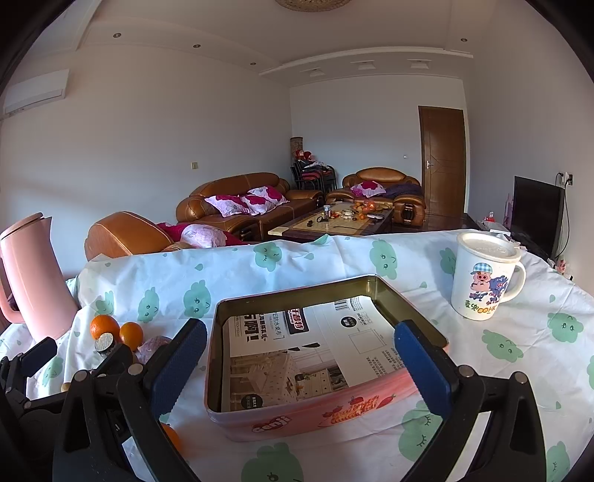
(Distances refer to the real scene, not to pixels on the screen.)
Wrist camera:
| measured distance point column 365, row 144 to point column 187, row 102 | 10.4 feet |
| 3D distance between point column 476, row 334 and point column 419, row 206 | 10.5 feet |
| lens-to-point column 365, row 144 distance | 12.7 feet |
